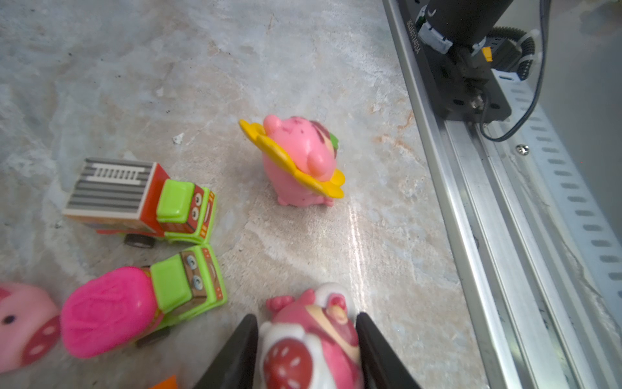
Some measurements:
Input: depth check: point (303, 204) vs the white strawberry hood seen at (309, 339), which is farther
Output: Point (303, 204) is farther.
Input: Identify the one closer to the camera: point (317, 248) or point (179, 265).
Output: Going with point (179, 265).
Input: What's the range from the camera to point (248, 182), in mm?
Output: 142mm or so.
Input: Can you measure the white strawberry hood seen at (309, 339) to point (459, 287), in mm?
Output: Close to 119mm.
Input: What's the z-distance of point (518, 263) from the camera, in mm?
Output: It's about 147mm away.
